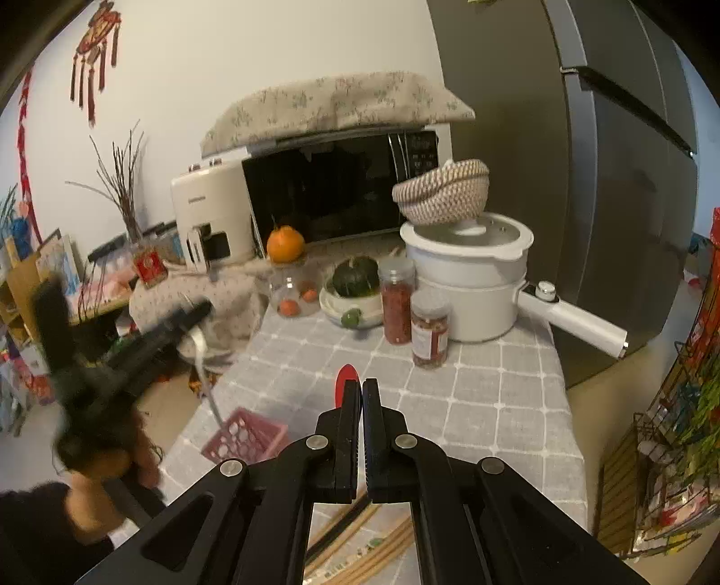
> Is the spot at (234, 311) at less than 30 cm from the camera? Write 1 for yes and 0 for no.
0
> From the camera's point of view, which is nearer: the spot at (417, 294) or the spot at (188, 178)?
the spot at (417, 294)
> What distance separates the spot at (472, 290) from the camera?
~39.1 cm
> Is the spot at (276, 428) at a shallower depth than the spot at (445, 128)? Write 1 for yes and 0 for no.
1
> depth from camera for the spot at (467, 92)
~57.2 cm
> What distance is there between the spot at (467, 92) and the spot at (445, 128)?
~18.4 cm
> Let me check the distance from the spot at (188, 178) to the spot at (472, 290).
~69.9 cm
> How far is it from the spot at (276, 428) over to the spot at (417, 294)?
~26.3 cm
